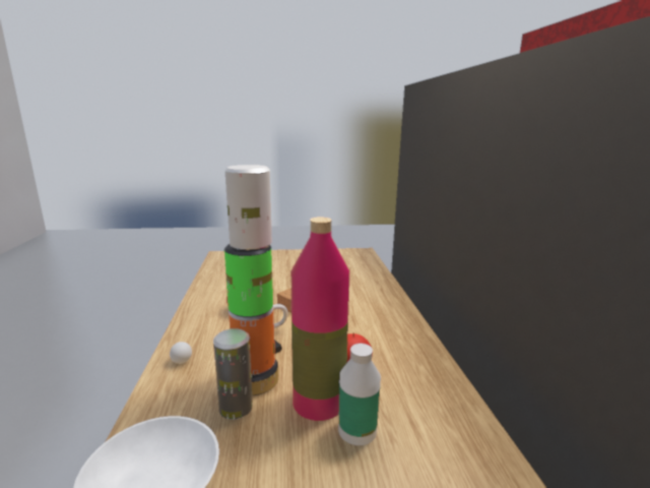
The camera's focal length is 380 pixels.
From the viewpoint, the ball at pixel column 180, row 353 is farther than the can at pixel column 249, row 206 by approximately 6.1 inches.
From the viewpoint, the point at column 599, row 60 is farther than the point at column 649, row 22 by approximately 2.6 inches.
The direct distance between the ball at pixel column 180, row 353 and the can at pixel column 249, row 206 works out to 13.4 inches.
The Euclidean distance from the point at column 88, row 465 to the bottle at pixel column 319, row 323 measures 13.1 inches.
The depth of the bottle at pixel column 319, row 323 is 21.4 inches.
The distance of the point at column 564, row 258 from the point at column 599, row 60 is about 10.5 inches.
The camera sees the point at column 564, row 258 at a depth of 22.2 inches.
